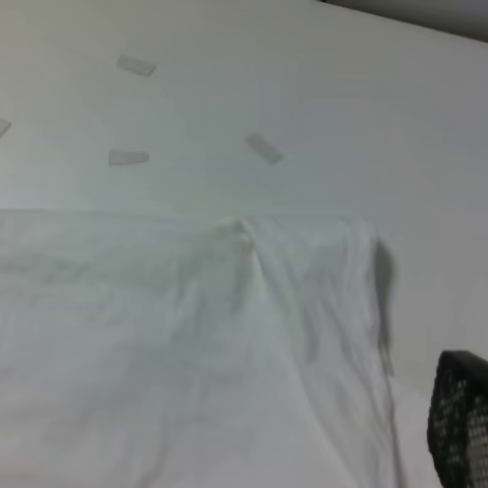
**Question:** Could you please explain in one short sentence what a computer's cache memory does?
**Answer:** Cache memory keeps frequently used data close to the processor so it can be accessed quickly.

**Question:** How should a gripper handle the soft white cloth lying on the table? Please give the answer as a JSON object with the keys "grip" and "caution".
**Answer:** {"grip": "pinch a fold or an edge gently", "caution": "lift slowly to avoid snagging or dragging the fabric"}

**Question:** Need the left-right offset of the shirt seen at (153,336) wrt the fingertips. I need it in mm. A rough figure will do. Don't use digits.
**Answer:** left by sixteen millimetres

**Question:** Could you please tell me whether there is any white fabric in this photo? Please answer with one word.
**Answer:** Yes

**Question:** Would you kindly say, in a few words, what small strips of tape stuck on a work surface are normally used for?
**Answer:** Marking positions

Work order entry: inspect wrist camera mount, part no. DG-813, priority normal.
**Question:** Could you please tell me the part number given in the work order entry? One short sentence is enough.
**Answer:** The part number is DG-813.

